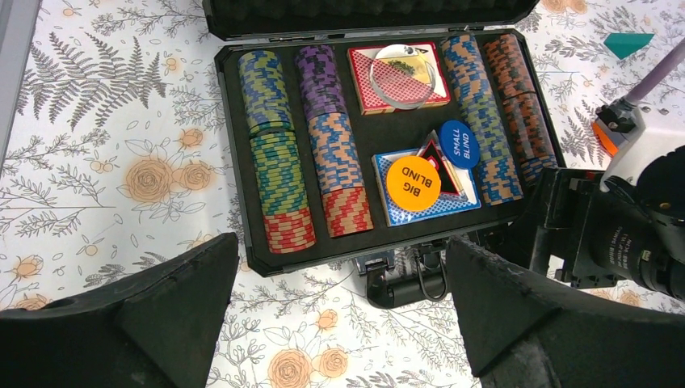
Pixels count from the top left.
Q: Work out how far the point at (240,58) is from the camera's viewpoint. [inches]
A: 12.0 in
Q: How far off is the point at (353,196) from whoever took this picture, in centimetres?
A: 29.0 cm
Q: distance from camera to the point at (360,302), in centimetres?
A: 34.2 cm
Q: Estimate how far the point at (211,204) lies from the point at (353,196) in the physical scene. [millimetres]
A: 141 mm
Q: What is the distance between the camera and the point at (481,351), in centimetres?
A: 10.9 cm
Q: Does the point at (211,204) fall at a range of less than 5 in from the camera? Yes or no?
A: no
